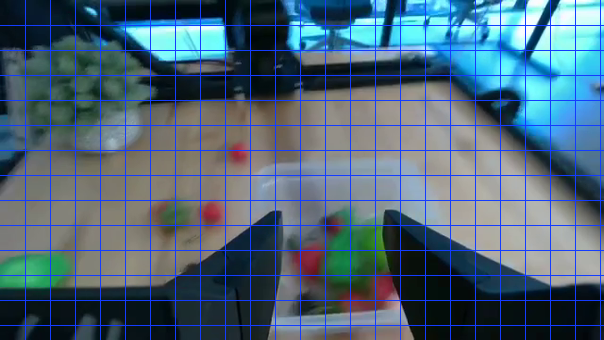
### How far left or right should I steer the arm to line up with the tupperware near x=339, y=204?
1.0 inches right.

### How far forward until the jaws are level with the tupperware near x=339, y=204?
9.2 inches.

